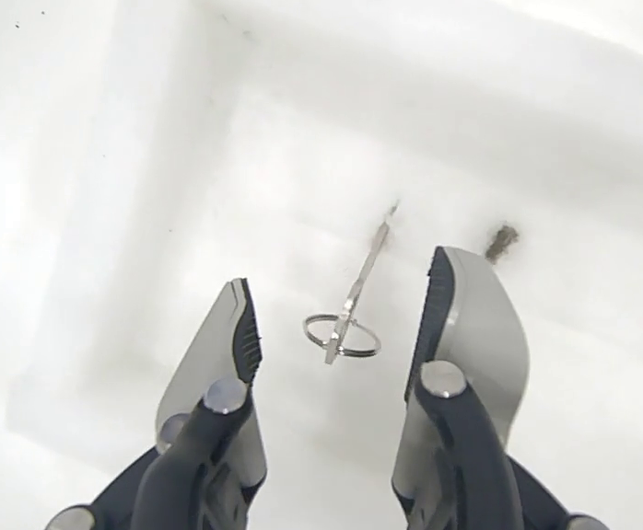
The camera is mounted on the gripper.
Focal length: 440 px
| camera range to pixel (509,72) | 11.9 cm |
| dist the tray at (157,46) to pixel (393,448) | 14.9 cm |
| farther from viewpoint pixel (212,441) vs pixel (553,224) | Pixel (553,224) |
